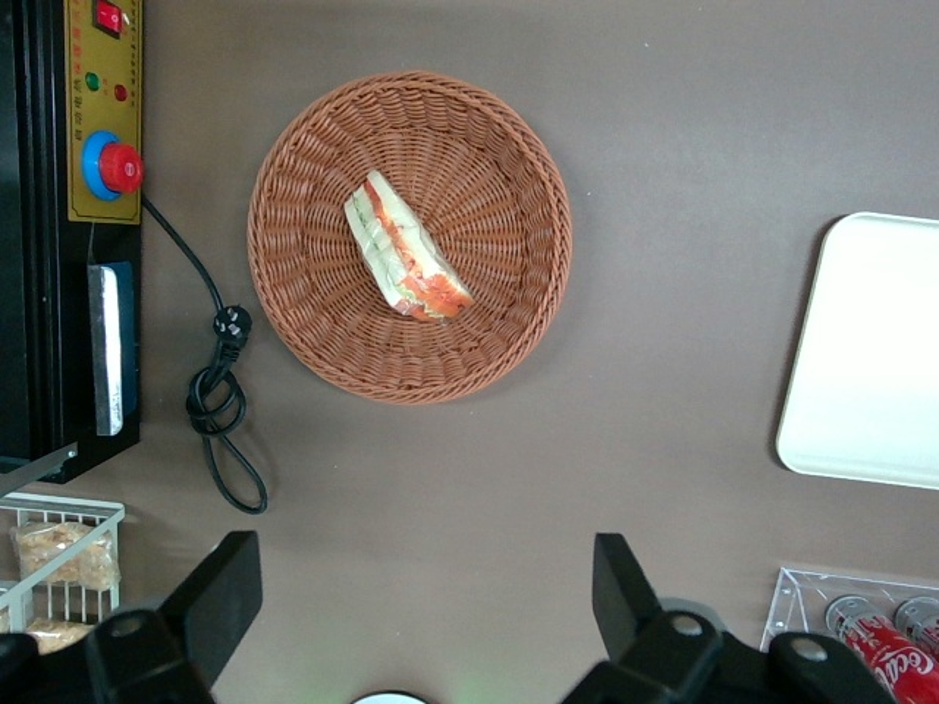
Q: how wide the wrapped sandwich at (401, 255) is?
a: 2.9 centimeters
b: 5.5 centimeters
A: b
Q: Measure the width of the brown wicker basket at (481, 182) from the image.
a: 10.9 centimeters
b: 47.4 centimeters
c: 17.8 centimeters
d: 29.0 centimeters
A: d
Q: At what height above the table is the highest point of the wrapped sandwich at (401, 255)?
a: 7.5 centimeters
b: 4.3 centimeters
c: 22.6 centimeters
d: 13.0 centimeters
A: d
